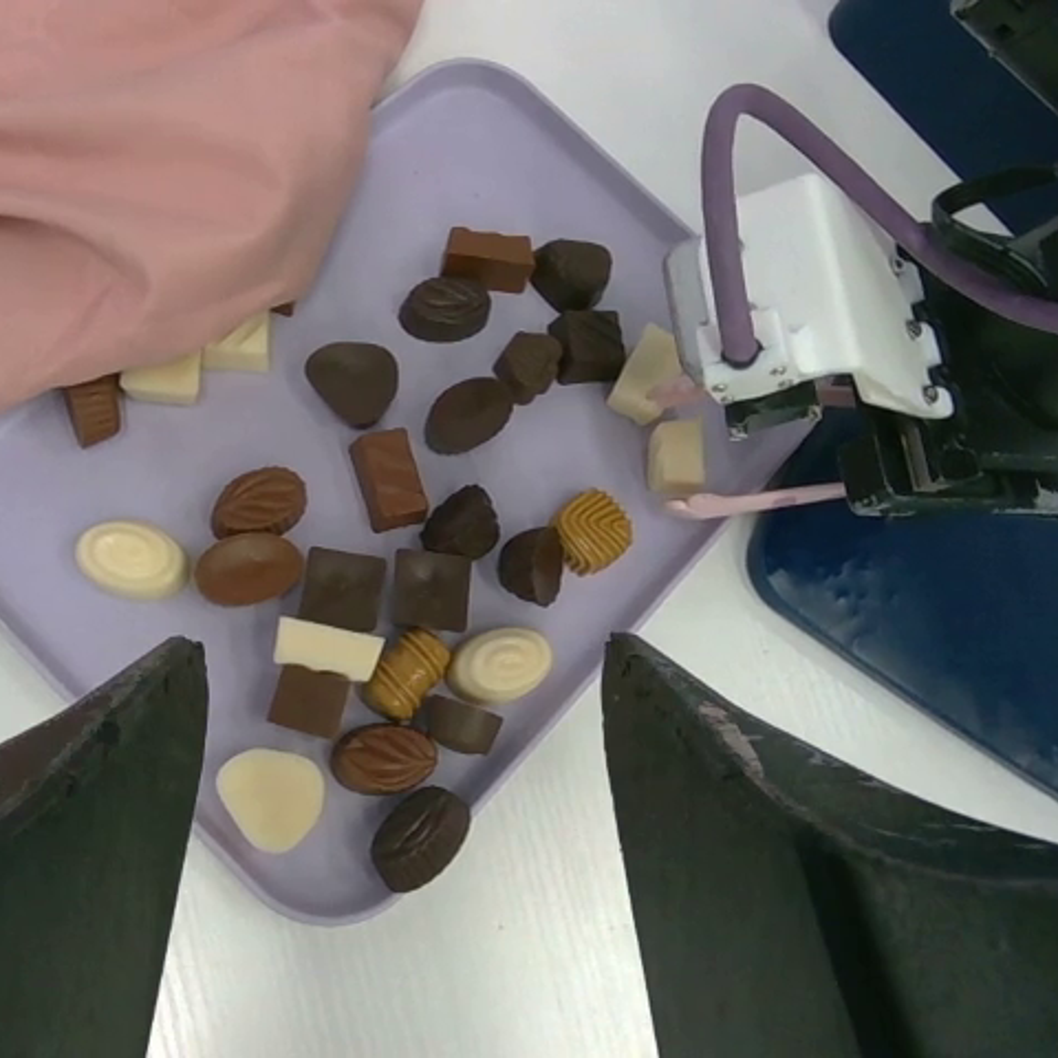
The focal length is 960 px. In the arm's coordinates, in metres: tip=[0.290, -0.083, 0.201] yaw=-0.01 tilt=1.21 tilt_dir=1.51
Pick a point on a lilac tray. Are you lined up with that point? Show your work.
Lilac tray: at (479, 159)
Spot straight below the gripper: (331, 755)
Error right in the picture ~ 0.057 m
Error up in the picture ~ 0.250 m
Picture right, in the arm's axes = (cos(yaw), sin(yaw)) = (cos(-0.01), sin(-0.01)) = (1.000, -0.010)
Picture up, in the arm's axes = (-sin(yaw), cos(yaw)) = (0.010, 1.000)
Move = error right * picture right + error up * picture up = 0.057 * (1.000, -0.010) + 0.250 * (0.010, 1.000) = (0.060, 0.249) m
Goal = tip + move = (0.290, -0.083) + (0.060, 0.249) = (0.350, 0.166) m
Length of the move = sqrt(0.060**2 + 0.249**2) = 0.256 m
Lined up (within 0.02 m)? 0.256 >= 0.02, so no
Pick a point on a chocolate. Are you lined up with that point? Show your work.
Chocolate: at (448, 303)
Spot straight below the gripper: (331, 755)
Error right in the picture ~ 0.040 m
Error up in the picture ~ 0.170 m
Picture right, in the arm's axes = (cos(yaw), sin(yaw)) = (cos(-0.01), sin(-0.01)) = (1.000, -0.010)
Picture up, in the arm's axes = (-sin(yaw), cos(yaw)) = (0.010, 1.000)
Move = error right * picture right + error up * picture up = 0.040 * (1.000, -0.010) + 0.170 * (0.010, 1.000) = (0.042, 0.170) m
Goal = tip + move = (0.290, -0.083) + (0.042, 0.170) = (0.332, 0.087) m
Length of the move = sqrt(0.042**2 + 0.170**2) = 0.175 m
Lined up (within 0.02 m)? 0.175 >= 0.02, so no
